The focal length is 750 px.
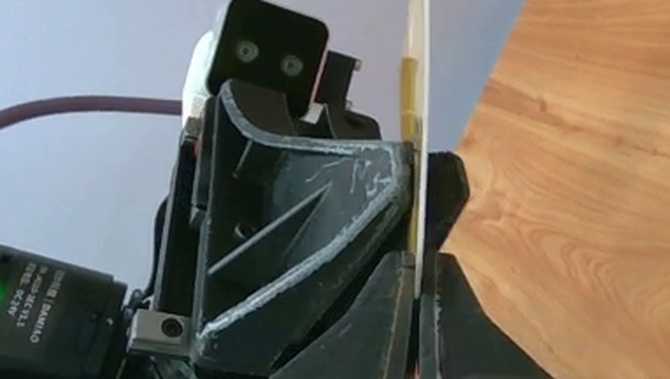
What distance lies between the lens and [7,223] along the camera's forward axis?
0.68 metres

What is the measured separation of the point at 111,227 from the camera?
703mm

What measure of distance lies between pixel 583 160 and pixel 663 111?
74 mm

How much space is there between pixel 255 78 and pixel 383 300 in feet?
0.62

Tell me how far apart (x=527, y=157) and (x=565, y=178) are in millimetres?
61

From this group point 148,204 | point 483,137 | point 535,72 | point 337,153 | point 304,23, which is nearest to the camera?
point 337,153

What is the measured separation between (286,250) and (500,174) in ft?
1.44

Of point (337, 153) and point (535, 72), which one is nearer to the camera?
point (337, 153)

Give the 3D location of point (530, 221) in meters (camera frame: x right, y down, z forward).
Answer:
(0.147, 0.024, 0.551)

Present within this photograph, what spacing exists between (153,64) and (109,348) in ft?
1.45

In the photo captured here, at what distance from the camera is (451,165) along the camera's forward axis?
0.16m

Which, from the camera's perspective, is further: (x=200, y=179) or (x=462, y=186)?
(x=200, y=179)

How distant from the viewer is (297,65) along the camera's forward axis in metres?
0.29

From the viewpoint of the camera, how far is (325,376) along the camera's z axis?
87 millimetres

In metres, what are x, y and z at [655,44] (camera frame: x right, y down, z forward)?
(0.219, -0.099, 0.492)

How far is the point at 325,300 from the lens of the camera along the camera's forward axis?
18.0cm

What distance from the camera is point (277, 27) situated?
291 mm

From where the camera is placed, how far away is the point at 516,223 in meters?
0.56

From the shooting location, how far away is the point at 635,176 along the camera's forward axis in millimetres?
462

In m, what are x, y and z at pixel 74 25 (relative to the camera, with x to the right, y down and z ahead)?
(-0.215, -0.138, 0.654)

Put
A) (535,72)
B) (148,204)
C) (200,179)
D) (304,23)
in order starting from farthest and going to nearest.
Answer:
(148,204) → (535,72) → (304,23) → (200,179)

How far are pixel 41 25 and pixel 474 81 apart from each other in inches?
15.44

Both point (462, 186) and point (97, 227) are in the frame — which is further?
point (97, 227)
